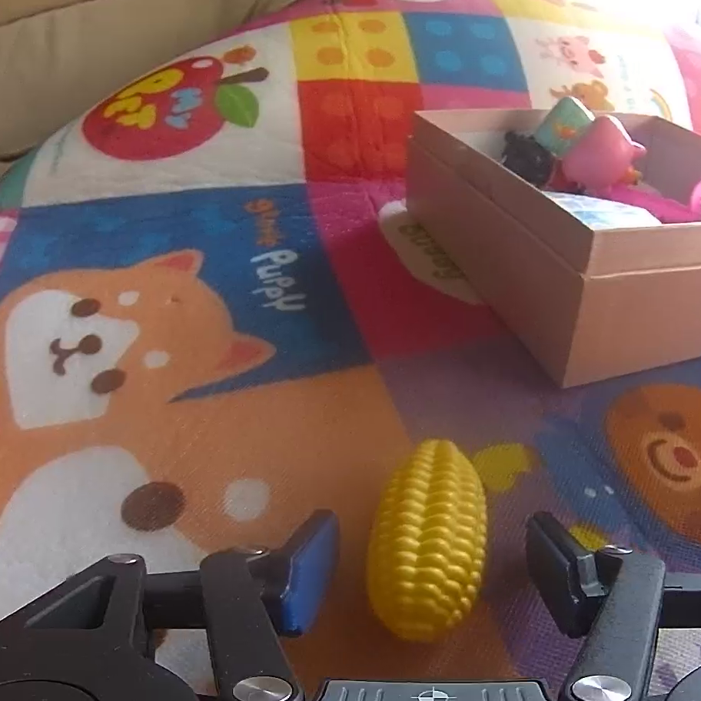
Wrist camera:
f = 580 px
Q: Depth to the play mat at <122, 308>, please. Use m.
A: 0.261 metres
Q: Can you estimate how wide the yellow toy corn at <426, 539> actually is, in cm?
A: 2.7 centimetres
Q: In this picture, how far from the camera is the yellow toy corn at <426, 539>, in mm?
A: 125 millimetres
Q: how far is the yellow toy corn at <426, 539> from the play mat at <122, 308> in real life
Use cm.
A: 21.9 centimetres
